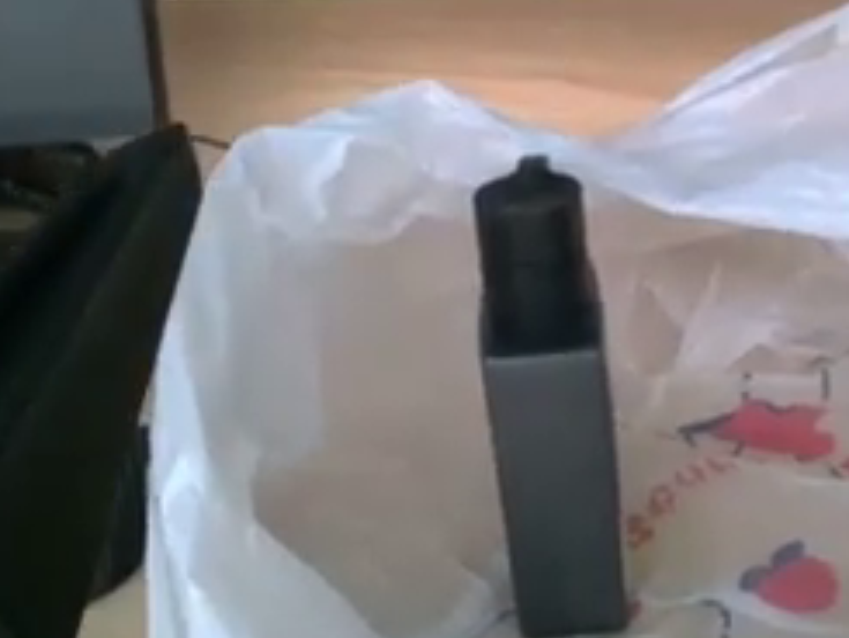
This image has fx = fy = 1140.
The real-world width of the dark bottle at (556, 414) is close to 34 millimeters.
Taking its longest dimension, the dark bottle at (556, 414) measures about 142 millimeters.
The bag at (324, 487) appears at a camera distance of 386 millimeters.
